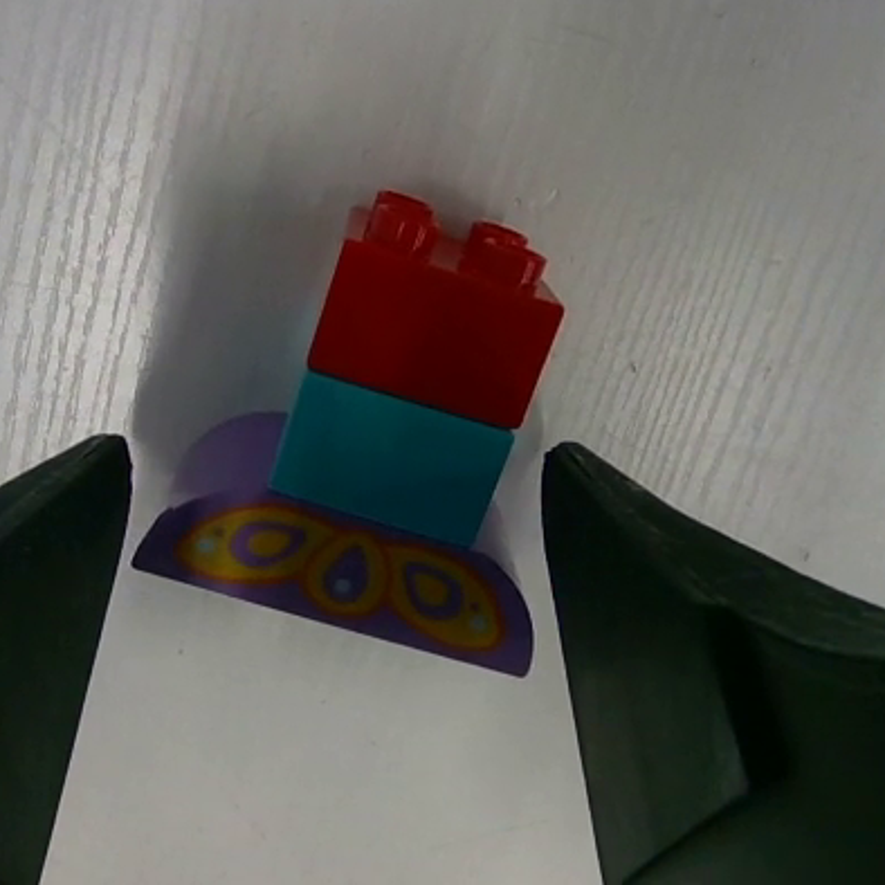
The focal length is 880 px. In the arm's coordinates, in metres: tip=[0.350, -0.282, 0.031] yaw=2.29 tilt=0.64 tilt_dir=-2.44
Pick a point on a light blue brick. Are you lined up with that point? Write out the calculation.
Light blue brick: at (398, 463)
Going straight down, the gripper lands at: (329, 459)
Gap right in the picture ≈ 0.011 m
Gap up in the picture ≈ 0.008 m
Picture right, in the arm's axes = (cos(yaw), sin(yaw)) = (cos(2.29), sin(2.29)) = (-0.659, 0.752)
Picture up, in the arm's axes = (-sin(yaw), cos(yaw)) = (-0.752, -0.659)
Move = gap right · picture right + gap up · picture up = 0.011 · (-0.659, 0.752) + 0.008 · (-0.752, -0.659) = (-0.013, 0.003) m
Goal = tip + move = (0.350, -0.282) + (-0.013, 0.003) = (0.337, -0.279) m
Length of the move = √((-0.013)² + 0.003²) = 0.013 m
Lined up (within 0.02 m)? 0.013 < 0.02, so yes
